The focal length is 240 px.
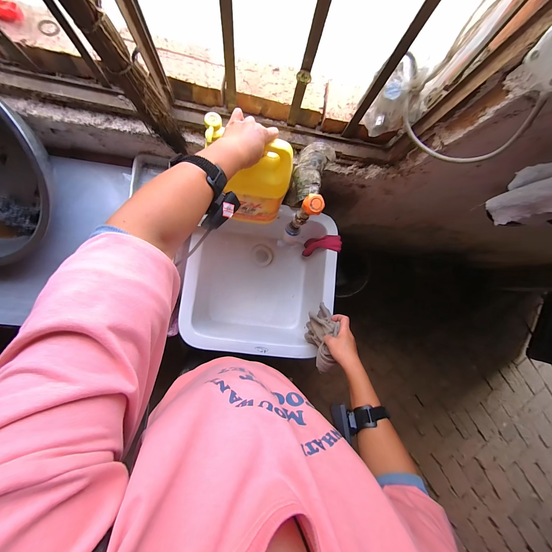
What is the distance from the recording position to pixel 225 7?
0.351 m

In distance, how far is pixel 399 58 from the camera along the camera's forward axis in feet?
1.294

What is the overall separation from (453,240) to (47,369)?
1359 millimetres

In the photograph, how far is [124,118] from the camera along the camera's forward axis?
1.831ft

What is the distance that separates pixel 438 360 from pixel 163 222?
5.947 ft

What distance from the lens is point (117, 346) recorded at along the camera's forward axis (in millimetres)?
173

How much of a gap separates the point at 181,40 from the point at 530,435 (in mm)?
2657

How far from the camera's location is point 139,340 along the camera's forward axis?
0.635 feet

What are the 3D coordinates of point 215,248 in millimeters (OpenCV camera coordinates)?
(-216, -99, 837)

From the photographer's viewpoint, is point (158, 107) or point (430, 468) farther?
point (430, 468)

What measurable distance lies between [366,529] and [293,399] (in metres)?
0.167

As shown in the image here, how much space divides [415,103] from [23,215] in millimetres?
936

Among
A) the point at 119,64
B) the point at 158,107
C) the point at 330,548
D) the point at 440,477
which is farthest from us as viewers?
the point at 440,477

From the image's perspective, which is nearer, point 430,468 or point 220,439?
point 220,439

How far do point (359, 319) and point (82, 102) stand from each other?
1.551 metres

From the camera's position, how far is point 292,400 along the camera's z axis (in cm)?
35.1

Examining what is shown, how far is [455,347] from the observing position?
1.523 meters

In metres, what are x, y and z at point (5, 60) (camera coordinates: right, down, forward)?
(-0.573, -0.456, 0.498)

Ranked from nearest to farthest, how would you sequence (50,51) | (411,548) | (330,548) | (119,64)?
(330,548)
(411,548)
(119,64)
(50,51)

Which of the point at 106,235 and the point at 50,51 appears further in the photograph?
the point at 50,51

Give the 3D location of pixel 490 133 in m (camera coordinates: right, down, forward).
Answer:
(0.384, -0.255, 0.421)

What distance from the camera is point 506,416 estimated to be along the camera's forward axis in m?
1.524

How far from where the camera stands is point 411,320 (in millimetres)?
1507
